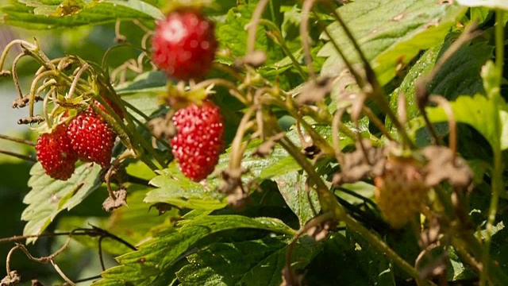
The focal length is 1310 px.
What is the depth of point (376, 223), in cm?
39.2
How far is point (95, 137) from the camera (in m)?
0.373
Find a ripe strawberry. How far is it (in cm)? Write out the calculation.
Location: (198, 139)
Endpoints: (194, 180), (203, 102)
Span in the image = √((203 − 194)² + (180 − 102)²) = 79 px
Real span ≈ 1.6 cm
Depth = focal length × real span ÷ span in the image = 1310 × 1.6 ÷ 79 = 26.5 cm
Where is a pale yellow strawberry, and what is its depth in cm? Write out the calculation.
Location: (400, 191)
Endpoints: (396, 228), (404, 158)
Span in the image = √((404 − 396)² + (228 − 158)²) = 70 px
Real span ≈ 1.4 cm
Depth = focal length × real span ÷ span in the image = 1310 × 1.4 ÷ 70 = 26.2 cm
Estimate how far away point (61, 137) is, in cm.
37.8
